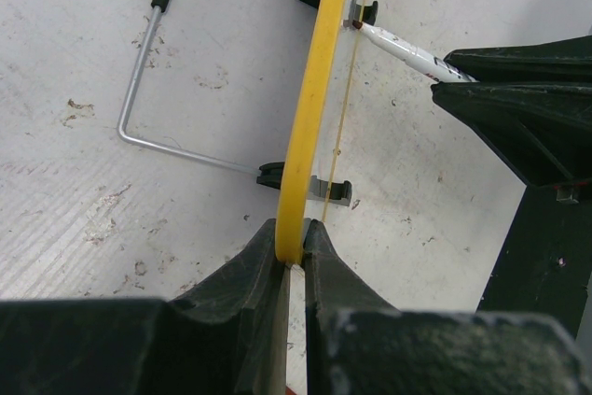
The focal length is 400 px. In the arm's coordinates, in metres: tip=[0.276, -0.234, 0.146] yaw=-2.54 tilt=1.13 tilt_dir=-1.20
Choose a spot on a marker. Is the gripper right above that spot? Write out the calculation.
Marker: pixel (431, 65)
Going straight down, the gripper lands at: (212, 243)
Gap right in the image ≈ 0.070 m
Gap up in the image ≈ 0.081 m
Image right, in the arm's axes = (cos(yaw), sin(yaw)) = (cos(-2.54), sin(-2.54)) = (-0.824, -0.566)
Image up, in the arm's axes = (-sin(yaw), cos(yaw)) = (0.566, -0.824)
Move = gap right · image right + gap up · image up = 0.070 · (-0.824, -0.566) + 0.081 · (0.566, -0.824) = (-0.012, -0.106) m
Goal = tip + move = (0.276, -0.234) + (-0.012, -0.106) = (0.264, -0.340) m
Length of the move = √((-0.012)² + (-0.106)²) = 0.107 m
Lined up (within 0.02 m)? 0.107 ≥ 0.02, so no
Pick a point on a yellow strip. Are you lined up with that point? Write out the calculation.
Yellow strip: pixel (301, 149)
Going straight down, the gripper lands at: (212, 243)
Gap right in the image ≈ -0.024 m (measured in the arm's xy plane; from this camera angle, the point appears right of the landing spot)
Gap up in the image ≈ 0.013 m
Image right, in the arm's axes = (cos(yaw), sin(yaw)) = (cos(-2.54), sin(-2.54)) = (-0.824, -0.566)
Image up, in the arm's axes = (-sin(yaw), cos(yaw)) = (0.566, -0.824)
Move = gap right · image right + gap up · image up = -0.024 · (-0.824, -0.566) + 0.013 · (0.566, -0.824) = (0.027, 0.003) m
Goal = tip + move = (0.276, -0.234) + (0.027, 0.003) = (0.303, -0.231) m
Length of the move = √(0.027² + 0.003²) = 0.027 m
Lined up (within 0.02 m)? 0.027 ≥ 0.02, so no
